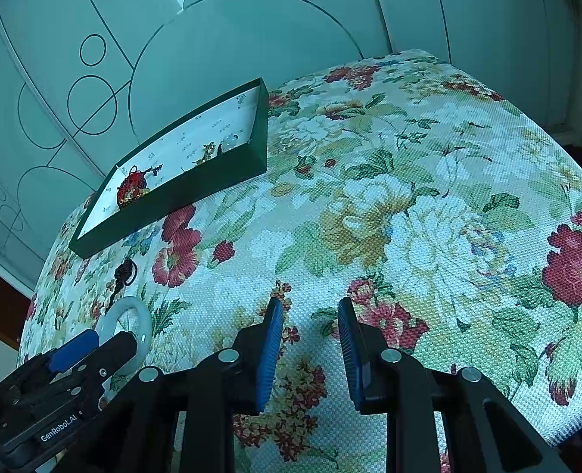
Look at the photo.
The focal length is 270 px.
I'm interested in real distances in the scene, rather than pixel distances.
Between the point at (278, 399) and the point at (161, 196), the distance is 221 millimeters.
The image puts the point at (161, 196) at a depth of 250 millimeters.
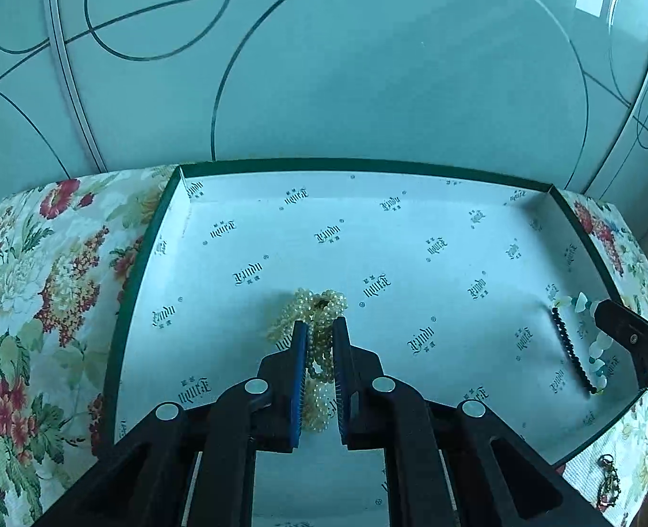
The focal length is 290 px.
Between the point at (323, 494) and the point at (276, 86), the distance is 300 millimeters.
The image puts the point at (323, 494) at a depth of 105 millimeters.
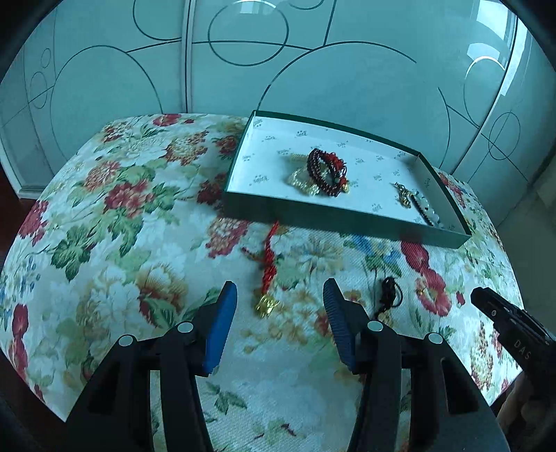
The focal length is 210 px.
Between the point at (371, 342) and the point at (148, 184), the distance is 268 millimeters.
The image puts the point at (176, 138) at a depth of 291 millimeters.
